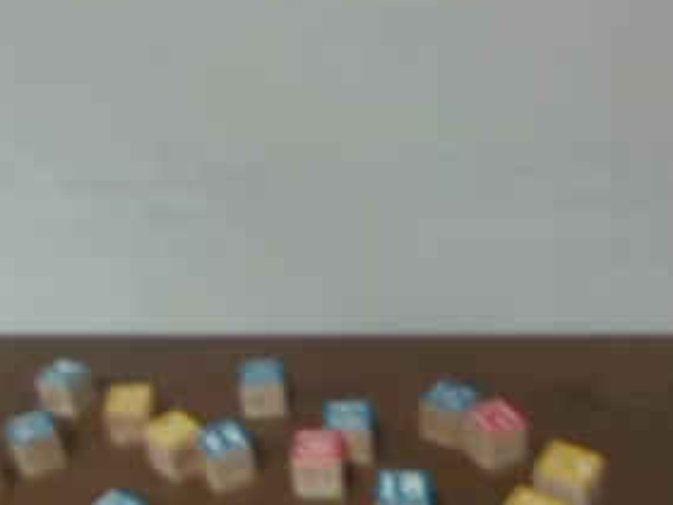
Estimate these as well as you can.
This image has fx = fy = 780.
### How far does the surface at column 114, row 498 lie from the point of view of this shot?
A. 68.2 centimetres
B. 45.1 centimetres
B. 45.1 centimetres

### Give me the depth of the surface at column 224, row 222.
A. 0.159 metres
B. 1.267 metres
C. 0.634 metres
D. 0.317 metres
C. 0.634 metres

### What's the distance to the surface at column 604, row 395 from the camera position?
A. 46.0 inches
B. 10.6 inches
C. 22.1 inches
C. 22.1 inches

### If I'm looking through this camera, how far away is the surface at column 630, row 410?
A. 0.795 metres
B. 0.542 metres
B. 0.542 metres

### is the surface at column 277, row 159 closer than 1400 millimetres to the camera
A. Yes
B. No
A. Yes

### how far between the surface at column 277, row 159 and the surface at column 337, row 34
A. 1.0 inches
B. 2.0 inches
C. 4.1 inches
C. 4.1 inches

